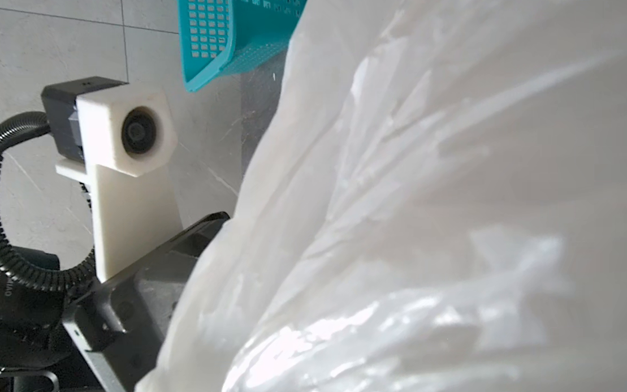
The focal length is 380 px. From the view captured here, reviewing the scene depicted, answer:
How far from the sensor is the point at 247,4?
0.41 meters

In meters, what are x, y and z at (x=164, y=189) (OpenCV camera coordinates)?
(-0.071, -0.002, 0.184)

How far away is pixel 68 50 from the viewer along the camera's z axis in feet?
2.13

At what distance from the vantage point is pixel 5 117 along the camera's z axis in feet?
2.03

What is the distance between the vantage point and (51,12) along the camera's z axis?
63.0 centimetres

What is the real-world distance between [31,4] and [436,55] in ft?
2.48

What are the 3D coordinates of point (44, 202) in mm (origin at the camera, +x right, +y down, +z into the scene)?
(-460, 13, 664)

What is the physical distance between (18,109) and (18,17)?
0.418 ft

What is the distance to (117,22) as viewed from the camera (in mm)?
676

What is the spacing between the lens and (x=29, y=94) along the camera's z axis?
0.63 m

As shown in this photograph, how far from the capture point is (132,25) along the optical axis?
68.6 cm

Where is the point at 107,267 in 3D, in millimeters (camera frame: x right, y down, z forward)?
(-90, 30, 167)

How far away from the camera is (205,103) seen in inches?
30.04

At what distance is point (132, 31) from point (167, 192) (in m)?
0.61

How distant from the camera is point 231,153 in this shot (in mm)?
806

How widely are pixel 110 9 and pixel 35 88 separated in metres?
0.17
